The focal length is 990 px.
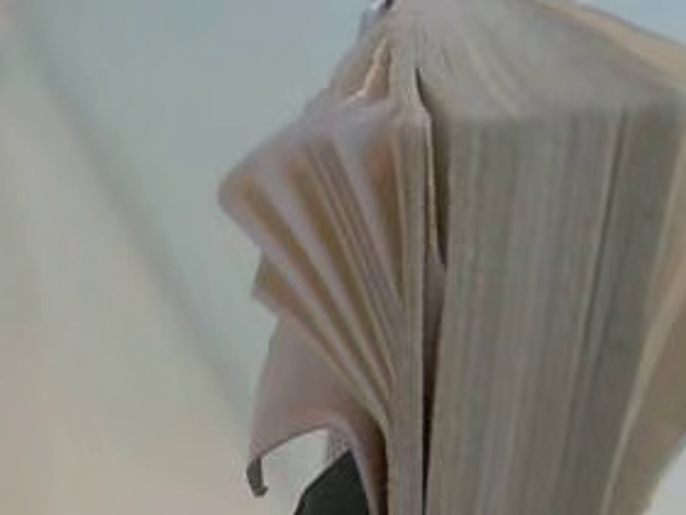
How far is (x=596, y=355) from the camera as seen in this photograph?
66 millimetres

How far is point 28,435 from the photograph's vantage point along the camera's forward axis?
0.405 meters

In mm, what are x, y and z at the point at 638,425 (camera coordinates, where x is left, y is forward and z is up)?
(-21, 69, -12)

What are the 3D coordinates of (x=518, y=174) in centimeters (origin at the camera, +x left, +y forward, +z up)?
(-1.1, 6.5, 0.5)

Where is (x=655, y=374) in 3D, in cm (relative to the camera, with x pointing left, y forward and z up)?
(-2.1, 6.8, -0.8)

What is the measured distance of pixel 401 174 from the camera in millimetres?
67

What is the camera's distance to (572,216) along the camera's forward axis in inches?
2.56

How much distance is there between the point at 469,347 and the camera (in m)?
0.066

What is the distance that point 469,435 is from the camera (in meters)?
0.066

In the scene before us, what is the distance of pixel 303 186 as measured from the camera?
0.076 meters

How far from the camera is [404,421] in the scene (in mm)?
67

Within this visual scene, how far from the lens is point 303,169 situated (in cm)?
7.6
